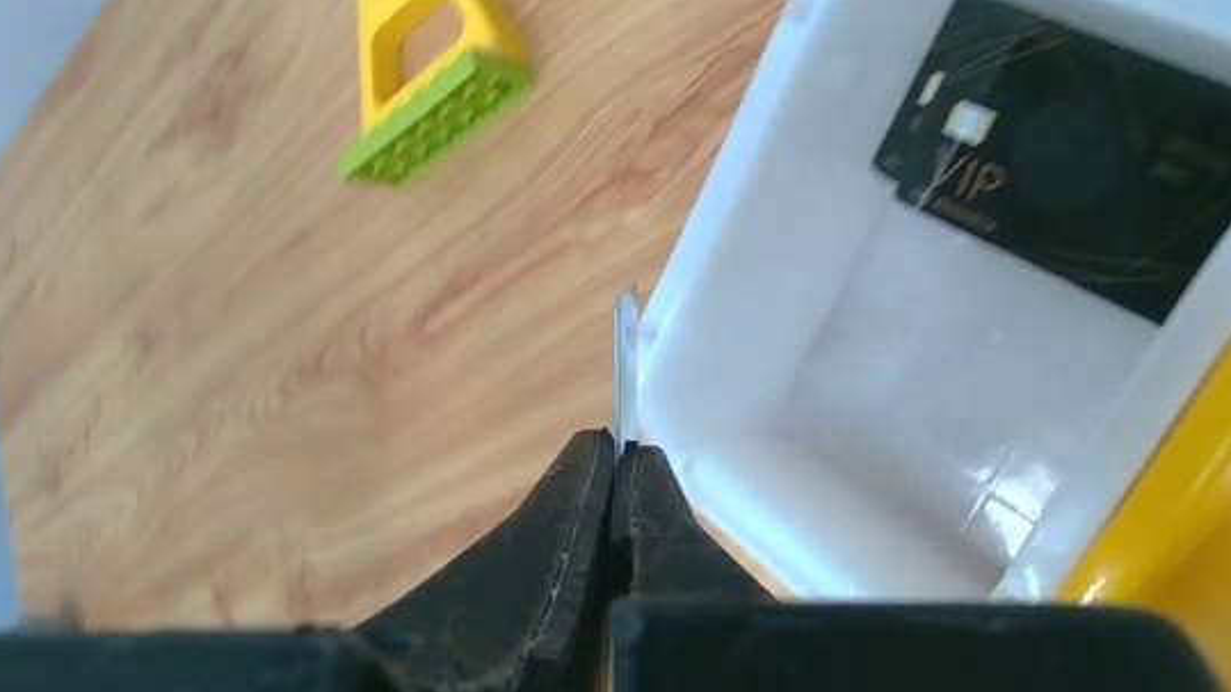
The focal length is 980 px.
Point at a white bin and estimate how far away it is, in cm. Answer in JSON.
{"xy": [912, 407], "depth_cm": 29.2}
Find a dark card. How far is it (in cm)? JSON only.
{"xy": [1099, 156], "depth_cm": 23.4}
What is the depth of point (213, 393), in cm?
56.6
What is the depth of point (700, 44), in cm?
34.5
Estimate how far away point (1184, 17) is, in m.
0.178
